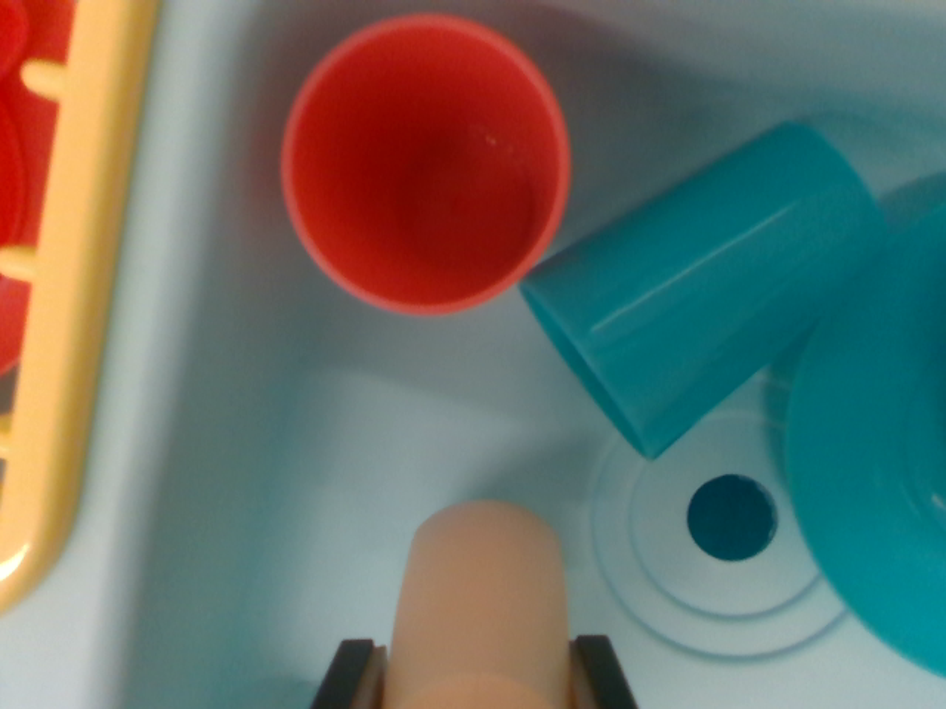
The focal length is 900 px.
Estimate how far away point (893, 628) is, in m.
0.18
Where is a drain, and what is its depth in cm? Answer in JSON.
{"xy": [732, 517], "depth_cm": 19.0}
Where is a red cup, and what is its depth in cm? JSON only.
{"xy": [426, 160], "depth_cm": 17.8}
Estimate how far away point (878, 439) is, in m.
0.17
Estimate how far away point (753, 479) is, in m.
0.19
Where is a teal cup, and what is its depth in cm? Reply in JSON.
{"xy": [702, 288], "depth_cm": 15.6}
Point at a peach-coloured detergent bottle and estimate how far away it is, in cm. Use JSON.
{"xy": [481, 606], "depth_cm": 13.7}
